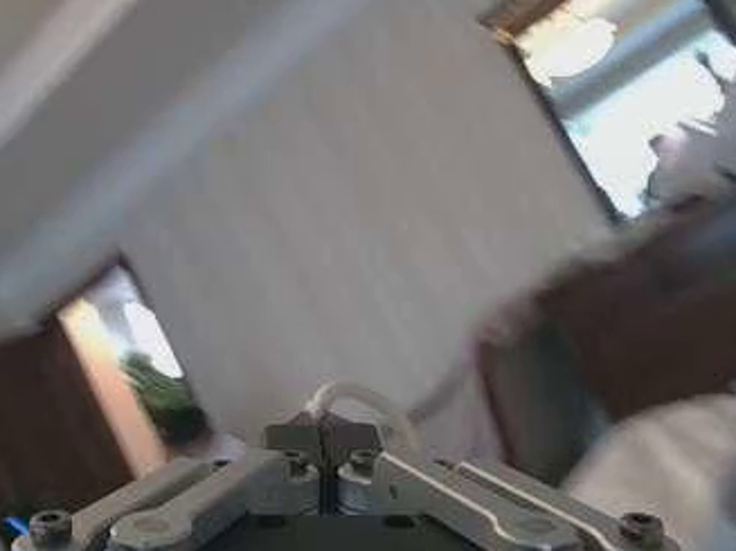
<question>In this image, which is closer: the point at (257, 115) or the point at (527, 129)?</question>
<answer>the point at (527, 129)</answer>
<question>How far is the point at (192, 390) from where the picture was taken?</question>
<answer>4.55 m</answer>
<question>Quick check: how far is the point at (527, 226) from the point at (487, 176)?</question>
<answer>0.25 m</answer>
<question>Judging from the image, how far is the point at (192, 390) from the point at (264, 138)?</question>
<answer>1.41 m</answer>
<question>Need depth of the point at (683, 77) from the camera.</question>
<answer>3.12 m</answer>
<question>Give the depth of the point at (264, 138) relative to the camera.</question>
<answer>4.03 m</answer>
